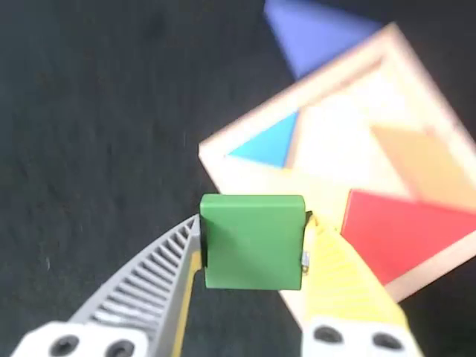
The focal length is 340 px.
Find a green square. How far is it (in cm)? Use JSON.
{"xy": [255, 232], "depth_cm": 12.0}
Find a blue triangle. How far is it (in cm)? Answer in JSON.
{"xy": [268, 146], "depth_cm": 18.6}
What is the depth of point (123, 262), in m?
0.195
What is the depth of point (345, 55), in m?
0.184
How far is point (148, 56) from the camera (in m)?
0.203
